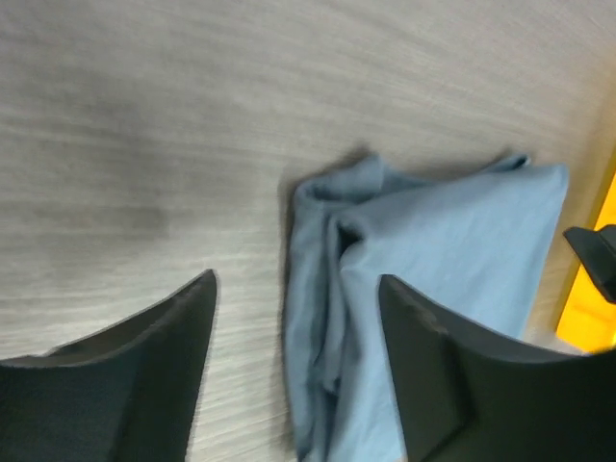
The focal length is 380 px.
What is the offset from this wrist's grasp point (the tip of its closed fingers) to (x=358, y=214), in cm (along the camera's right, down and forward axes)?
(2.7, -2.7, 3.0)

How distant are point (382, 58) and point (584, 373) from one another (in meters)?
0.188

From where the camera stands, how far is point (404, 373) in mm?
112

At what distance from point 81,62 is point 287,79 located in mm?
82

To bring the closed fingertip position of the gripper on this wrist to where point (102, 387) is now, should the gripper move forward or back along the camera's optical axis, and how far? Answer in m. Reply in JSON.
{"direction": "back", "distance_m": 0.087}

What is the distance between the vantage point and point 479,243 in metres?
0.250

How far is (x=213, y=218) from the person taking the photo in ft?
0.568

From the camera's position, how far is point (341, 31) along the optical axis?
18.0 centimetres

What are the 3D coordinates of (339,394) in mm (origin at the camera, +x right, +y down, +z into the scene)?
(17, 89, 209)

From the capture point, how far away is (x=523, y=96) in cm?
28.3

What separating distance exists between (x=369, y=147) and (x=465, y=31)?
9.7 centimetres

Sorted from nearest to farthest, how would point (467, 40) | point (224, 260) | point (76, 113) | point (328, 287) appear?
point (76, 113), point (224, 260), point (328, 287), point (467, 40)

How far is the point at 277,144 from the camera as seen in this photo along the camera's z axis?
0.589 feet

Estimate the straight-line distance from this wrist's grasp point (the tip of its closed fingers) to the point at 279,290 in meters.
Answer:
0.063

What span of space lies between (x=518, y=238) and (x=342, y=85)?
185mm

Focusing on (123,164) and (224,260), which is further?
(224,260)

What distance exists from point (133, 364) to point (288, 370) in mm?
161

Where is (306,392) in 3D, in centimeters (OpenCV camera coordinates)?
(-0.1, 9.6, 22.7)

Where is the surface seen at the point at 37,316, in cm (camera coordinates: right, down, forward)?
(-10.5, 3.2, 14.5)

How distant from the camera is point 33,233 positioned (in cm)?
13.5

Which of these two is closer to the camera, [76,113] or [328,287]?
[76,113]

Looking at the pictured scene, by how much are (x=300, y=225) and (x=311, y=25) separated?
9.2 cm

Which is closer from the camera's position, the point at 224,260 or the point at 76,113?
the point at 76,113

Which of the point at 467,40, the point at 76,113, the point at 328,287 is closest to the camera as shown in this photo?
the point at 76,113

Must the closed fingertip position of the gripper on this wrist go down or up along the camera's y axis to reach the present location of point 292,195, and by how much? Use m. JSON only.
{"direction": "up", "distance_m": 0.037}

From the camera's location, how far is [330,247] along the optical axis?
18.7cm

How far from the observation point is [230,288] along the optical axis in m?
0.190
